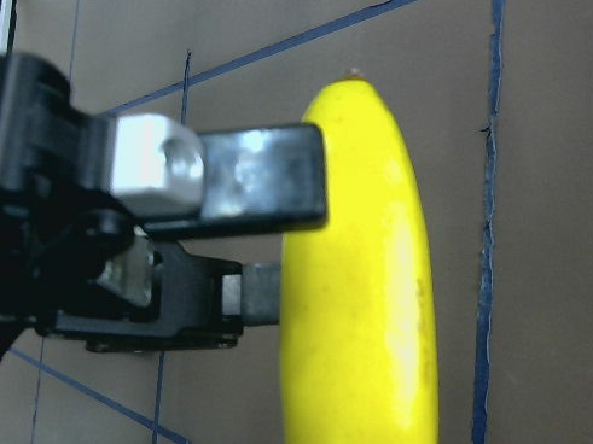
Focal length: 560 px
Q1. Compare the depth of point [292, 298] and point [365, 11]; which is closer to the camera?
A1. point [292, 298]

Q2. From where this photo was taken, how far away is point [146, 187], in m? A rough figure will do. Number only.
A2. 0.10

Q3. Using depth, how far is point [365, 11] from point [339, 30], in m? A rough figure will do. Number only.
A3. 0.03

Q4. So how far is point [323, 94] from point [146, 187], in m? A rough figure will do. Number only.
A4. 0.08

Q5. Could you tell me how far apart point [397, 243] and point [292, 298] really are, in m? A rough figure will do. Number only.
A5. 0.03

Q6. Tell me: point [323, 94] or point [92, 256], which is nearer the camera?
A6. point [92, 256]

